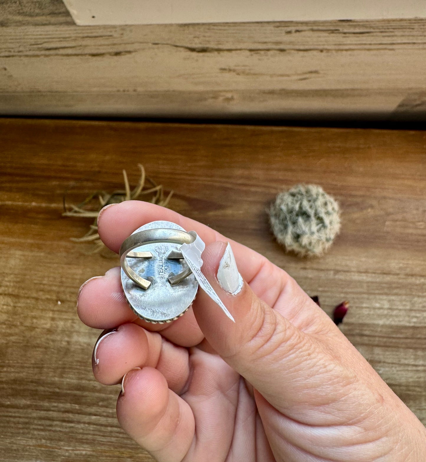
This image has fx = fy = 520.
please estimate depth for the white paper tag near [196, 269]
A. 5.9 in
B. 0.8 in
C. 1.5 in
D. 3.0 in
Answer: A
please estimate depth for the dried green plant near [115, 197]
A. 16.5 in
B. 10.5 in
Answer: B
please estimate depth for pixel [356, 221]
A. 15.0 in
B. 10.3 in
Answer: B
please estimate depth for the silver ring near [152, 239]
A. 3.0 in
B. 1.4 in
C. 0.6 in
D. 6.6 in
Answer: D
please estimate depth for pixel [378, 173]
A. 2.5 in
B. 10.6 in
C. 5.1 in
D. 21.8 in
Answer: B
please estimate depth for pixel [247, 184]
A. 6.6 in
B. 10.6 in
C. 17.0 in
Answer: B
